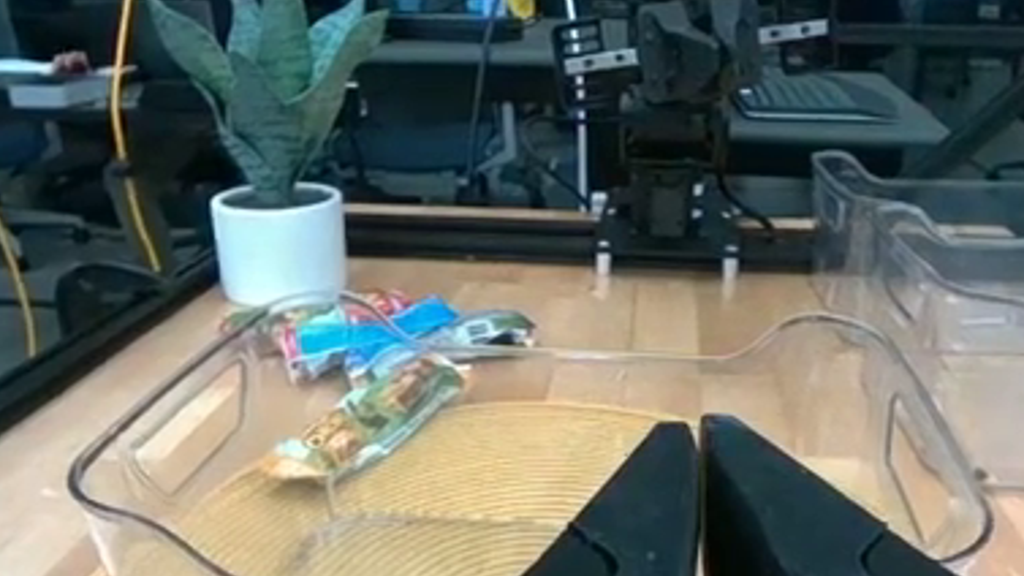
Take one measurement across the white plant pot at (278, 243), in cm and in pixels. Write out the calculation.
Physical span ≈ 9.3 cm
Edge pixels: (216, 249), (343, 239)
Apparent span = √((343 − 216)² + (249 − 239)²) = 127 px
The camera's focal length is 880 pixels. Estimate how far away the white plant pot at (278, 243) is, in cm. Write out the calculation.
Distance from the camera = focal length × physical span / apparent span = 880 × 9.3 / 127 = 64.4 cm
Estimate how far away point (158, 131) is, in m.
1.991
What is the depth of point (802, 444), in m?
0.488
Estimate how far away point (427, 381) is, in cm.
50.5
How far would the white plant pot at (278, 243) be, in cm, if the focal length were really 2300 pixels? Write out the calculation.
Distance from the camera = focal length × physical span / apparent span = 2300 × 9.3 / 127 = 168.4 cm
